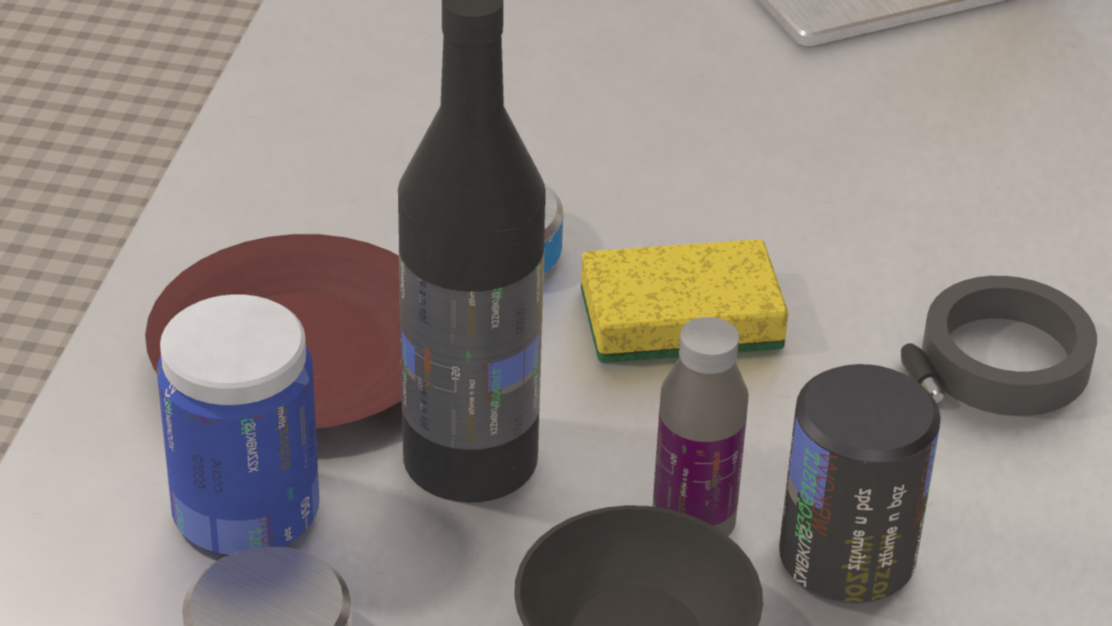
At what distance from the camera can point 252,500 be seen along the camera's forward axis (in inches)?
50.13

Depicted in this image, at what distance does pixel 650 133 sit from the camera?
1613 millimetres

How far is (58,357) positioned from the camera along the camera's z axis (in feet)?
8.851

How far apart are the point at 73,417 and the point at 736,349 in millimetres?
393

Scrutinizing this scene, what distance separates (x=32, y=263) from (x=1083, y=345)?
1.675 metres

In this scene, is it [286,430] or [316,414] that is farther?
[316,414]

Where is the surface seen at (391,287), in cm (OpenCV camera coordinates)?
(-9.8, -1.5, 146.3)

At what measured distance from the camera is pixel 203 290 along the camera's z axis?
1455 mm

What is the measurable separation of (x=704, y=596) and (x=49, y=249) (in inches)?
67.62

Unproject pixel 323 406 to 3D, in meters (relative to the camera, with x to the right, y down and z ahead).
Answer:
(-0.132, 0.053, 1.387)

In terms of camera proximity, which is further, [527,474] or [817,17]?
[817,17]

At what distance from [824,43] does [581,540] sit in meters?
0.543

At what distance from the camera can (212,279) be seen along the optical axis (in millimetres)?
1462

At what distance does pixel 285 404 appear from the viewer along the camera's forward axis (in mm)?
1245

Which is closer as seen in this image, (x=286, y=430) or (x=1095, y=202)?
(x=286, y=430)

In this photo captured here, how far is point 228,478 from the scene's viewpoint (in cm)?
126.2

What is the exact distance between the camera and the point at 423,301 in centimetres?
126.0
